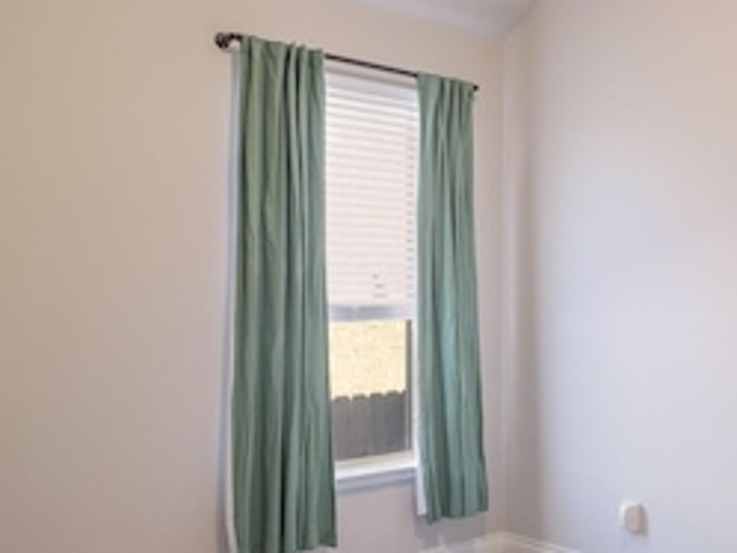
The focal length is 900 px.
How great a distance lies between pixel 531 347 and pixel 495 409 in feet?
1.21

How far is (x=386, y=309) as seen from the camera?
401 cm

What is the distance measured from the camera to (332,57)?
3.78m

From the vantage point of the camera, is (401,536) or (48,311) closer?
(48,311)

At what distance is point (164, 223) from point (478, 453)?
1.68 m

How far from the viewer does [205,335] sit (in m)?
3.48

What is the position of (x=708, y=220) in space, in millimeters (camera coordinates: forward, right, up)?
(3319, 1316, 219)

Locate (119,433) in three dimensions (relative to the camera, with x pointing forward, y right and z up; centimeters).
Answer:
(330, -83, -55)

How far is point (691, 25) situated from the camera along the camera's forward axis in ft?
11.2

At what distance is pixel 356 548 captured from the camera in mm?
3825

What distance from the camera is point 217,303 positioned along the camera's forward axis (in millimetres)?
3504

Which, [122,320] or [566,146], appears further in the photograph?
[566,146]

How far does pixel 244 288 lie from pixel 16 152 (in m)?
0.84

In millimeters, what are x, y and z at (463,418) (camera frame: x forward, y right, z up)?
(4016, 440, -643)

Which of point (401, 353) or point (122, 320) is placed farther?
point (401, 353)

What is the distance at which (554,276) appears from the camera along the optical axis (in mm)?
4023

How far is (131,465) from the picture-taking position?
3313mm

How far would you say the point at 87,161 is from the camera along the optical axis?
3276 millimetres

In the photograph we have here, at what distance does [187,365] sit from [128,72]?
3.41 feet

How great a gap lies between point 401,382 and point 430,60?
4.75ft

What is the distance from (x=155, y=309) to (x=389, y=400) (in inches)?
46.0
